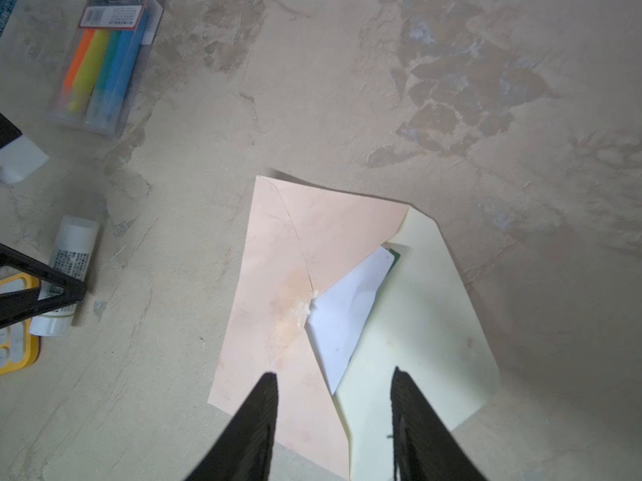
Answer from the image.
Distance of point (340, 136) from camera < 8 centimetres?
no
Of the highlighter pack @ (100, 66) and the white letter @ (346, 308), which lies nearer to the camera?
Closer: the white letter
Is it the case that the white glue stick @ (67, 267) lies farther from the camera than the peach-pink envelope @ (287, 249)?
yes
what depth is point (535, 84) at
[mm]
Roughly 159 millimetres from the viewpoint.
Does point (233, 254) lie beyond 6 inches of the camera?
yes
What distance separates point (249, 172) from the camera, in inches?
8.7 inches from the camera.
